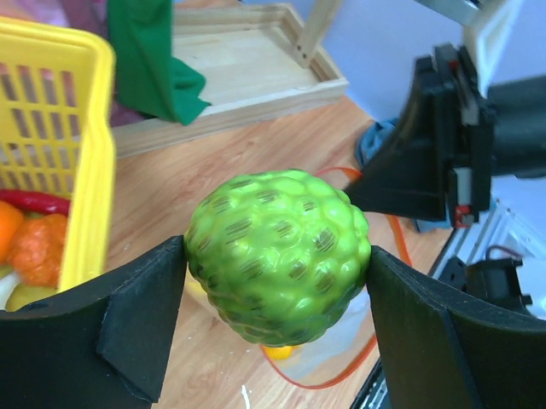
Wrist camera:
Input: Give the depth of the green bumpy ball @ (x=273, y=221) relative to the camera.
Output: 11.7 centimetres
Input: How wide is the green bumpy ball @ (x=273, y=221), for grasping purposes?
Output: 7.1 centimetres
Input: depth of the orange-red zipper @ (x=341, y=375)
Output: 44.0 centimetres
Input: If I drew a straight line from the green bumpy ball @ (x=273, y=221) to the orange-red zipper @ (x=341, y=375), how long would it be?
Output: 39.9 centimetres
